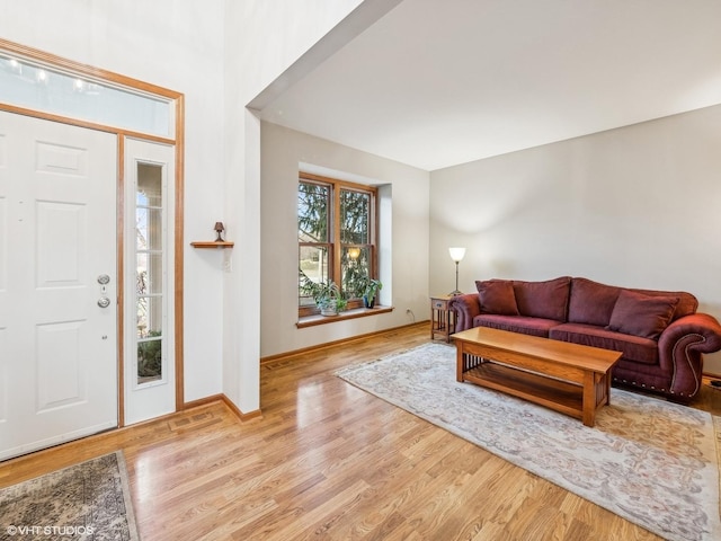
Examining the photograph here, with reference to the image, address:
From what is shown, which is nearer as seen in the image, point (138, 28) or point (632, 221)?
point (138, 28)

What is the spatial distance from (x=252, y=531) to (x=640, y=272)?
14.6 ft

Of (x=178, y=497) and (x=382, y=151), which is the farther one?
(x=382, y=151)

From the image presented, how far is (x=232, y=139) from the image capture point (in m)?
2.53

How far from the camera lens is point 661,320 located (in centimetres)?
294

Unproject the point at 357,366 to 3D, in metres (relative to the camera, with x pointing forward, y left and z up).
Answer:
(3.55, 0.03, -1.07)

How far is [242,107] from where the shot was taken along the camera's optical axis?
92.8 inches

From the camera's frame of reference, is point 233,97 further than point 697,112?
No

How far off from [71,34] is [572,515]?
4.00 m

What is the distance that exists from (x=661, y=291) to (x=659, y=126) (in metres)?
1.80

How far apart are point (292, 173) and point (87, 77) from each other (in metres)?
2.04

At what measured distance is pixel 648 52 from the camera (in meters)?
2.34

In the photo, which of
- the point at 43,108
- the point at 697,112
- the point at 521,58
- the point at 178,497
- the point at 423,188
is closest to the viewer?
the point at 178,497

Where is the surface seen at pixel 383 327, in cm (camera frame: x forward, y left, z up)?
(505, -37, -90)

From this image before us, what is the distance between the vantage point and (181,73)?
8.10 ft

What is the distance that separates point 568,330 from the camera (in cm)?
334

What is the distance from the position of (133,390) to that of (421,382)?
94.5 inches

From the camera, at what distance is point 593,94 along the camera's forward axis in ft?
9.75

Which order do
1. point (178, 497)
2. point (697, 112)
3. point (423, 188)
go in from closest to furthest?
point (178, 497)
point (697, 112)
point (423, 188)

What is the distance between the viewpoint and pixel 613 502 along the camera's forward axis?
5.35 feet

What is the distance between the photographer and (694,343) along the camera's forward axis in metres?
2.58

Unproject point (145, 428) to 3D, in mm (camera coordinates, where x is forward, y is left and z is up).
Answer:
(2305, 1552, -1145)

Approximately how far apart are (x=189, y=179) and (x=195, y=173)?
0.24 ft
